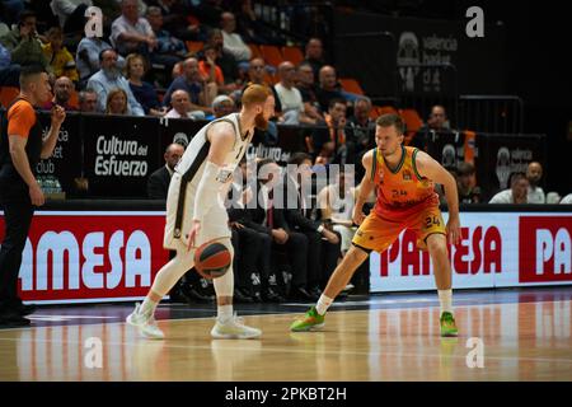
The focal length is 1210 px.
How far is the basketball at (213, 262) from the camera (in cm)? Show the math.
Opposite edges: (213, 240), (213, 279)
Real size ≈ 30.6 cm
Size in the image = 279 - 240 = 39 px
Depth = focal length · real size / size in the image = 1210 · 30.6 / 39 = 949.4 cm
